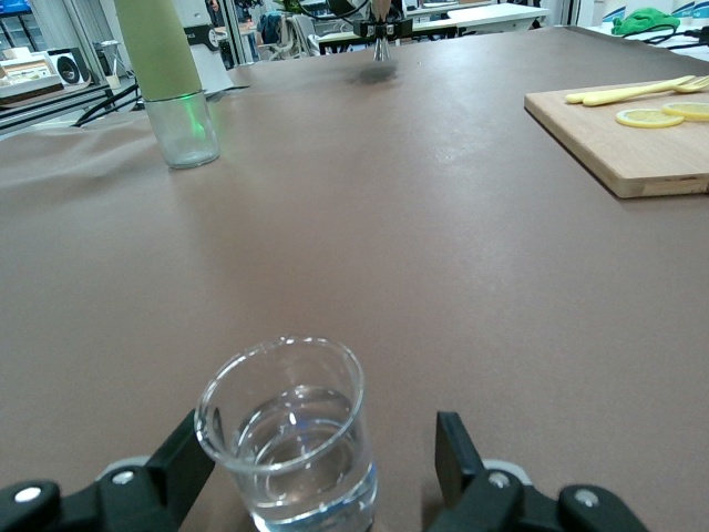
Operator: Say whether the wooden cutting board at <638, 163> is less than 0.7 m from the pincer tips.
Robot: yep
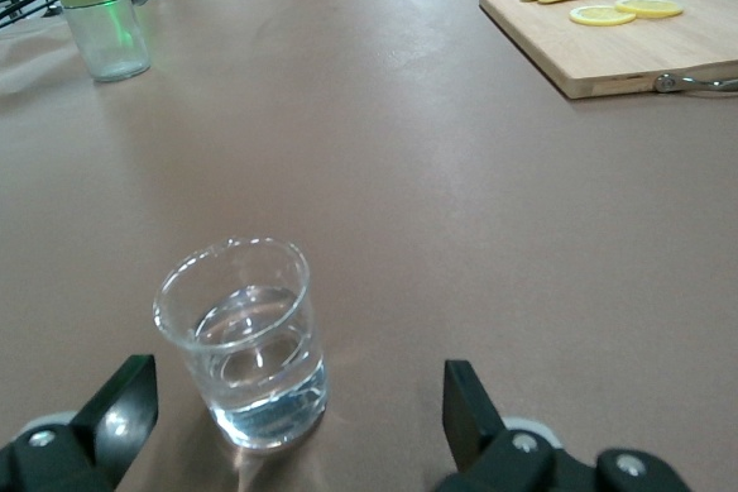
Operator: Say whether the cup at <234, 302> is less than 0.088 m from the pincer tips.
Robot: yep
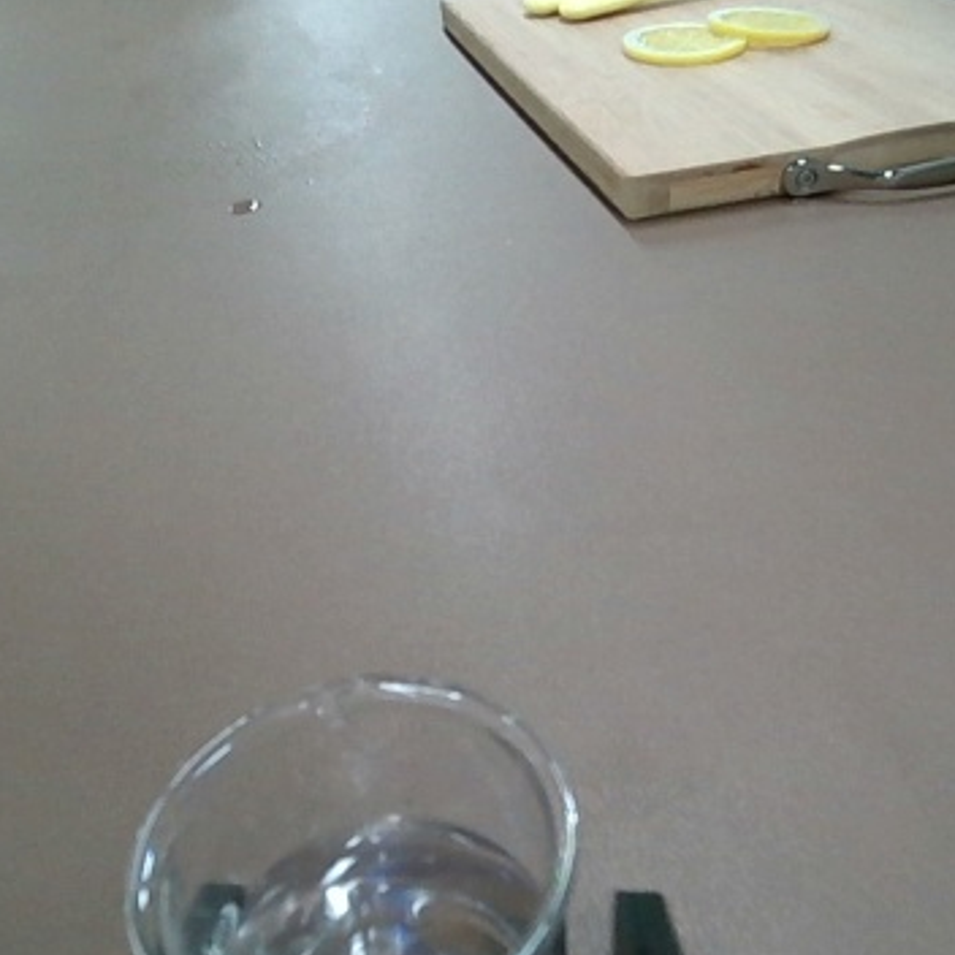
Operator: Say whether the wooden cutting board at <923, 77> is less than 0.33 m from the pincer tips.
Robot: nope
